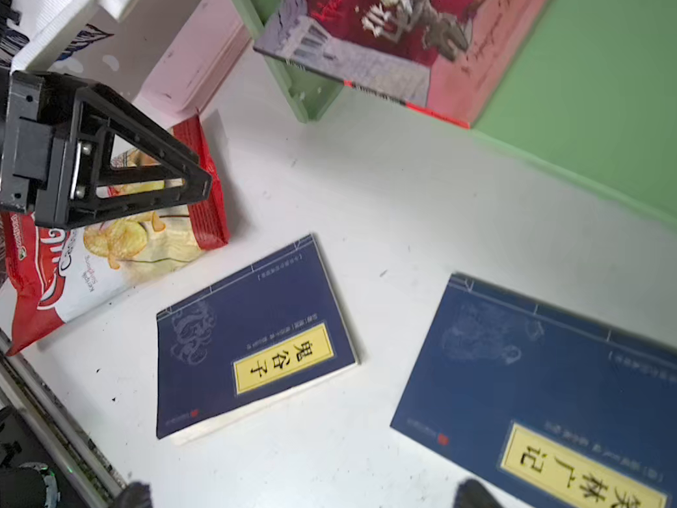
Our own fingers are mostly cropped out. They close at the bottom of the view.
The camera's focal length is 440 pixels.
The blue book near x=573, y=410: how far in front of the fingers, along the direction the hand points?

Close to 16.9 centimetres.

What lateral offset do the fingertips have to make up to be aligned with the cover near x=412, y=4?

Should be 7.7 centimetres to the right.

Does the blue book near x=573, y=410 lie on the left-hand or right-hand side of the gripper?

Hmm, right.

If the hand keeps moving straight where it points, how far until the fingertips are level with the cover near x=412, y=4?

About 30.2 centimetres along the axis.

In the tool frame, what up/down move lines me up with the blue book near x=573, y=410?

Go 14.3 centimetres down.

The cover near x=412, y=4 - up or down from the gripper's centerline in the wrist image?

Should be up.

